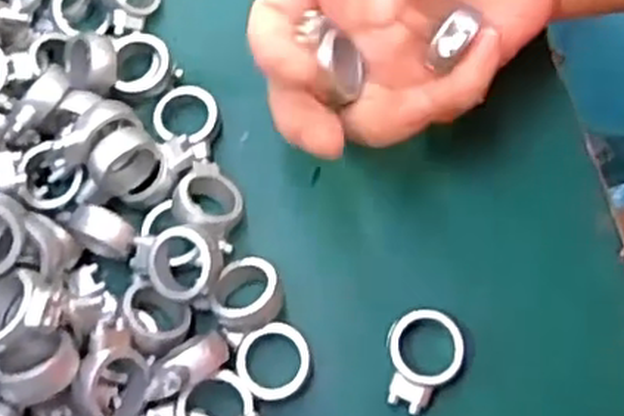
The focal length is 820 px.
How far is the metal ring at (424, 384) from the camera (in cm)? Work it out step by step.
Edges: (419, 308), (419, 414)
Real size ~ 3.7 cm
Apparent size = 414 - 308 = 106 px
Depth = focal length * real size / apparent size = 820 * 3.7 / 106 = 28.6 cm
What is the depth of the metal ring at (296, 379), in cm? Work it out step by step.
Edges: (274, 322), (274, 402)
Real size ~ 2.8 cm
Apparent size = 402 - 322 = 80 px
Depth = focal length * real size / apparent size = 820 * 2.8 / 80 = 28.7 cm
